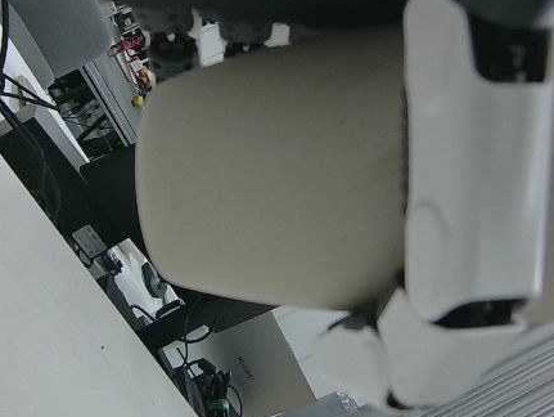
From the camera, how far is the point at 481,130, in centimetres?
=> 7.5cm.
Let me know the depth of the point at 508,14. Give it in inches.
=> Depth: 2.7in.
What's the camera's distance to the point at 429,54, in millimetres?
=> About 76mm from the camera.
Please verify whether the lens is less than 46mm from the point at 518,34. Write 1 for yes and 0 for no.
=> 0
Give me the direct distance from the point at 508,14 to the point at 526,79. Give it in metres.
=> It comes to 0.008m.
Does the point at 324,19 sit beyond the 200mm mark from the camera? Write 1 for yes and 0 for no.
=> 0
